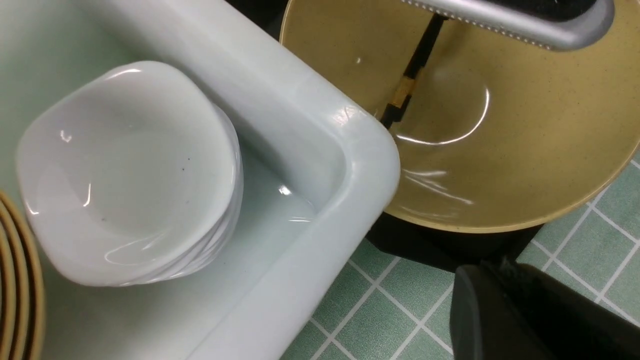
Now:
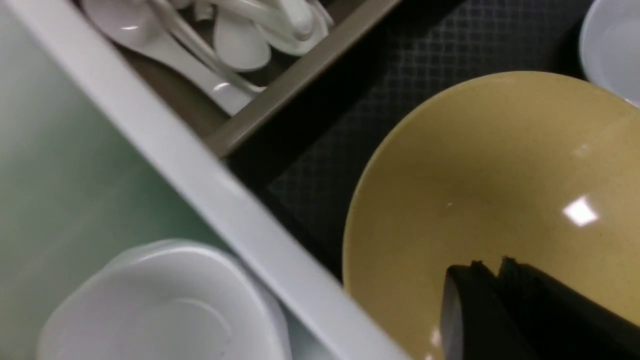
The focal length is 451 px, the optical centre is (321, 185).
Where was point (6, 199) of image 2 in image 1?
[4, 93]
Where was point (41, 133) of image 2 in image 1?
[35, 38]
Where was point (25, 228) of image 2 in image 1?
[19, 115]
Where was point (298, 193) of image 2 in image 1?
hidden
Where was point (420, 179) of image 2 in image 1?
[363, 23]
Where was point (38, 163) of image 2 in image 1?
[31, 62]
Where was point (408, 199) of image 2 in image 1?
[352, 41]
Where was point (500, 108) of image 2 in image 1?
out of view
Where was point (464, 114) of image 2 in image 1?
out of view
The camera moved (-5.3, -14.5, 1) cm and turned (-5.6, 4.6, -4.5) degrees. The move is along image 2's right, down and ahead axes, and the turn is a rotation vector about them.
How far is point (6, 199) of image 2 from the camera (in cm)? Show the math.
Same point in image 1: (4, 93)
Lens distortion: small
With the camera's turn undone = (4, 93) rotated by (5.6, -4.6, 4.5) degrees = (-53, 10)
Parallax in y = 10 - 199 = -189 px
Pixels from centre = 10 - 185 = -175 px
Depth = (focal length * move down - pixels from centre * move ahead) / parallax = (451 * (-14.5) - (-175) * 1) / (-189) = (-6539.5 - (-175)) / (-189) = -6364.5 / (-189) = 33.7 cm
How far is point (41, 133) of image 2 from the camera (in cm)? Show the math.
Same point in image 1: (35, 38)
Lens distortion: small
With the camera's turn undone = (35, 38) rotated by (5.6, -4.6, 4.5) degrees = (-16, -49)
Parallax in y = -49 - 133 = -182 px
Pixels from centre = -49 - 185 = -234 px
Depth = (focal length * move down - pixels from centre * move ahead) / parallax = (451 * (-14.5) - (-234) * 1) / (-182) = (-6539.5 - (-234)) / (-182) = -6305.5 / (-182) = 34.6 cm
